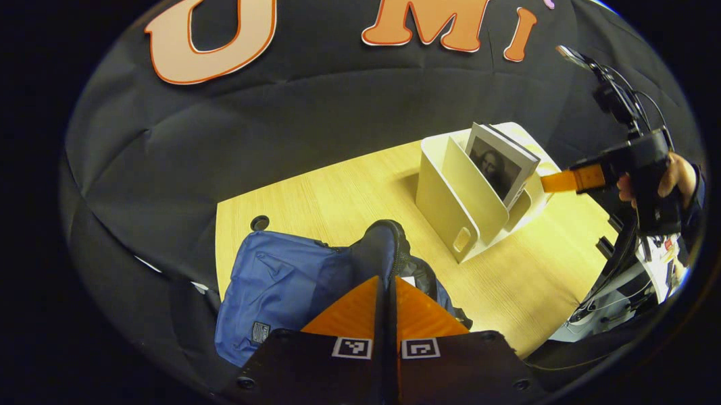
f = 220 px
the worktop @ (328, 198) depth value ... 596 mm.
camera depth of the point at (264, 70) ... 335 mm.
the schoolbag @ (274, 282) z distance from camera ... 328 mm.
the point at (528, 75) depth ... 440 mm.
camera range to the point at (250, 92) ... 369 mm.
Distance (the point at (350, 147), the schoolbag @ (274, 282)) ... 481 mm.
the point at (428, 106) observed depth ... 586 mm.
the point at (420, 57) range from camera ... 412 mm.
